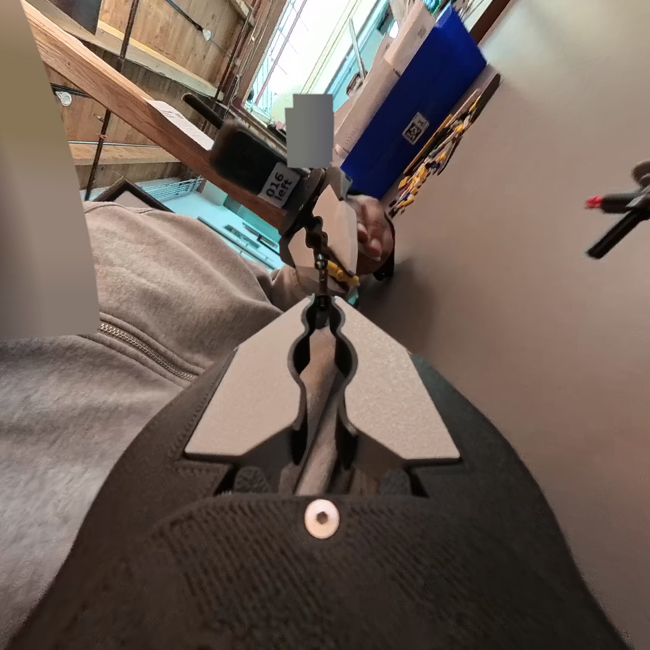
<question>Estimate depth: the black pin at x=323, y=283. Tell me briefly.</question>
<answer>The camera sees the black pin at x=323, y=283 at a depth of 16.0 cm.</answer>
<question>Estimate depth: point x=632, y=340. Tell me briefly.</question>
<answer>The camera sees point x=632, y=340 at a depth of 10.1 cm.</answer>
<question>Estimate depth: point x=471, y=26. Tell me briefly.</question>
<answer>The camera sees point x=471, y=26 at a depth of 62.3 cm.</answer>
